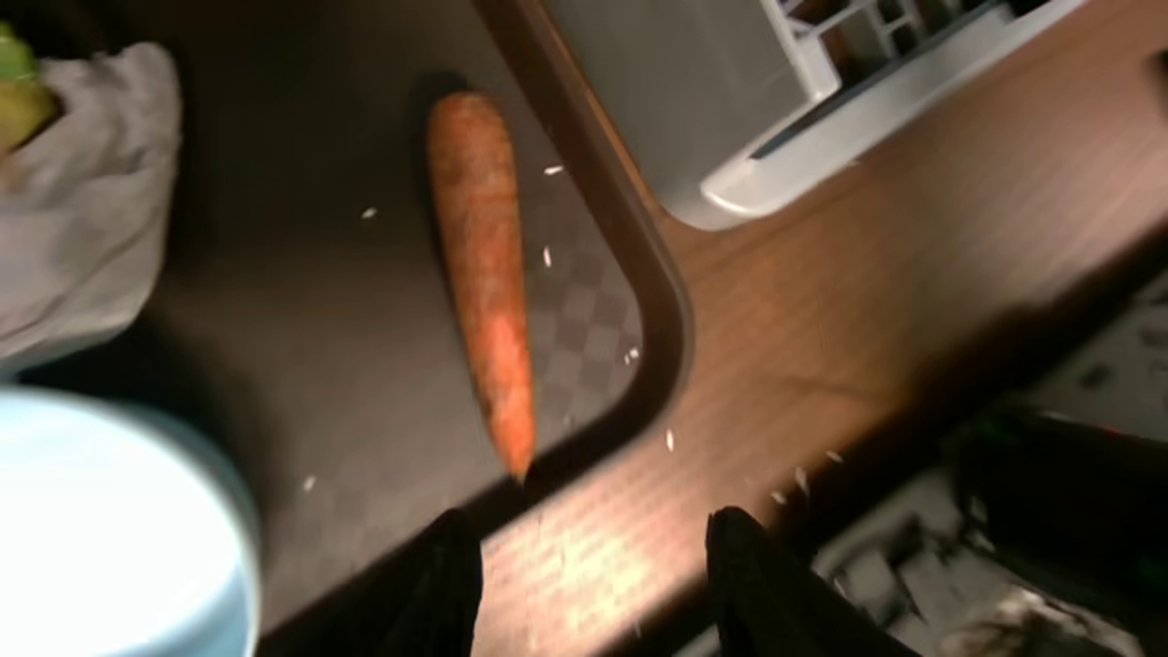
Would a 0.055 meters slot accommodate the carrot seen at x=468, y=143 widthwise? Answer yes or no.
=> yes
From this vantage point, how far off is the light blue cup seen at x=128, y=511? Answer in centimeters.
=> Maybe 18.6 centimeters.
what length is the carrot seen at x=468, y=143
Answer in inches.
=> Maybe 5.0 inches.
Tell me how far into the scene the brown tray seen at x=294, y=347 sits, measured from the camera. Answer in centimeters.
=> It's about 19.8 centimeters away.
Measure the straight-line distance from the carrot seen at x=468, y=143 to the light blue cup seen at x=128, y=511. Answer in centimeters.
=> About 15.8 centimeters.
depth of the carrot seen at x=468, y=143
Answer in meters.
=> It's about 0.182 meters away.
